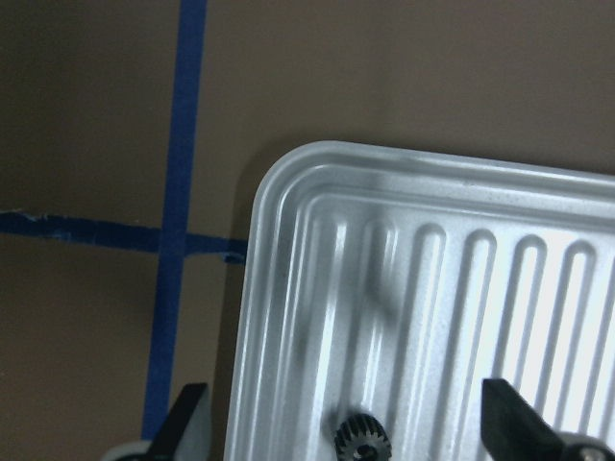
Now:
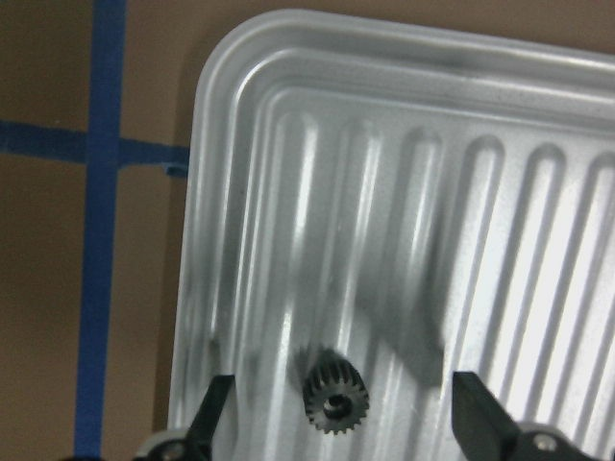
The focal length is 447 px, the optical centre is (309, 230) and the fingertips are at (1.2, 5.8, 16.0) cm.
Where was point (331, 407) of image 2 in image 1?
[359, 456]
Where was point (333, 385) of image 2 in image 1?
[362, 437]
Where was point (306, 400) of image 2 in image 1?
[337, 450]
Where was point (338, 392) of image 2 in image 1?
[365, 443]
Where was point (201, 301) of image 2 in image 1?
[251, 365]
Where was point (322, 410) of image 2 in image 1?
[352, 458]
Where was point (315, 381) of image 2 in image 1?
[346, 433]
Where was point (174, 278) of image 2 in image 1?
[227, 345]
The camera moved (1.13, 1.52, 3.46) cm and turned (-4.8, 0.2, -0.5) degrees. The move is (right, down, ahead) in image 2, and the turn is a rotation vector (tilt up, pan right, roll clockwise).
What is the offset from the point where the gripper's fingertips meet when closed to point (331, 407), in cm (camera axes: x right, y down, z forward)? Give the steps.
In image 1: (359, 456)
Lens distortion: small
Corrected for the turn = (359, 456) rotated by (4.8, -0.2, 0.5) degrees = (354, 411)
Parallax in x = 354 - 331 = 23 px
Pixels from centre = 354 - 309 = 45 px
Depth = (focal length * move right - pixels from centre * move ahead) / parallax = (447 * 1.13 - 45 * 3.46) / 23 = (505.11 - 155.7) / 23 = 349.41 / 23 = 15.2 cm
Right of the camera = (x - centre x) * depth / focal length = (331 - 309) * 15.2 / 447 = 0.7 cm
Down from the camera = (y - centre y) * depth / focal length = (407 - 230) * 15.2 / 447 = 6.0 cm
From the fingertips = (right, down, depth) - fingertips = (0.7, 6.0, 15.2) - (1.2, 5.8, 16.0) = (-0.5, 0.2, -0.8) cm
Would the fingertips close on that exact spot? yes
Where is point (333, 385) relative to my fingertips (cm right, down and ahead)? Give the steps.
In image 1: (362, 437)
Lens distortion: small
Corrected for the turn = (362, 437) rotated by (4.8, -0.2, 0.5) degrees = (357, 393)
Parallax in x = 357 - 333 = 24 px
Pixels from centre = 357 - 309 = 48 px
Depth = (focal length * move right - pixels from centre * move ahead) / parallax = (447 * 1.13 - 48 * 3.46) / 24 = (505.11 - 166.08) / 24 = 339.03 / 24 = 14.1 cm
Right of the camera = (x - centre x) * depth / focal length = (333 - 309) * 14.1 / 447 = 0.8 cm
Down from the camera = (y - centre y) * depth / focal length = (385 - 230) * 14.1 / 447 = 4.9 cm
From the fingertips = (right, down, depth) - fingertips = (0.8, 4.9, 14.1) - (1.2, 5.8, 16.0) = (-0.4, -0.9, -1.9) cm
Would the fingertips close on that exact spot? maybe
